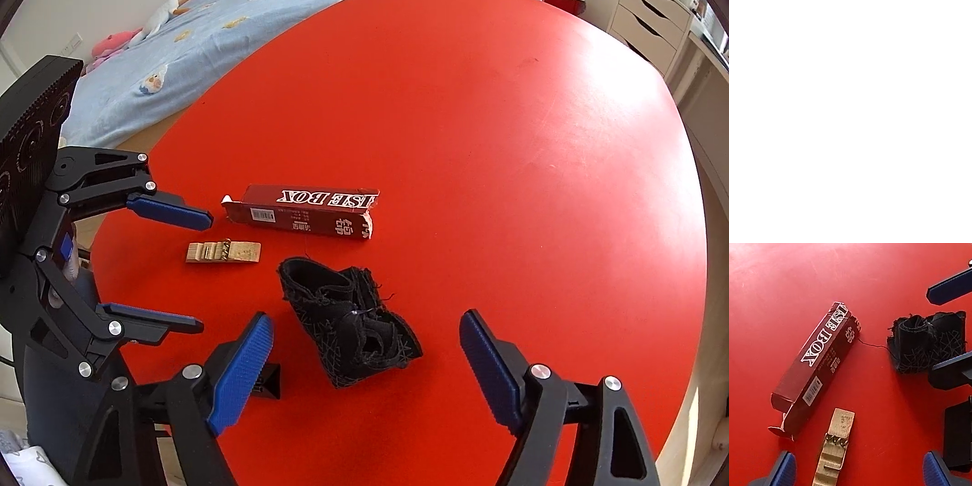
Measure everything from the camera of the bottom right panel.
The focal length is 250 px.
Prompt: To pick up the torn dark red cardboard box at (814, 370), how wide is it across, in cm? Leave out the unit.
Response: 2.6

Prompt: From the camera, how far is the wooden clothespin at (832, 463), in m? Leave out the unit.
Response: 0.124

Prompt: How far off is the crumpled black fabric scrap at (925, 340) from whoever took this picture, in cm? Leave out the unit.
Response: 13.7

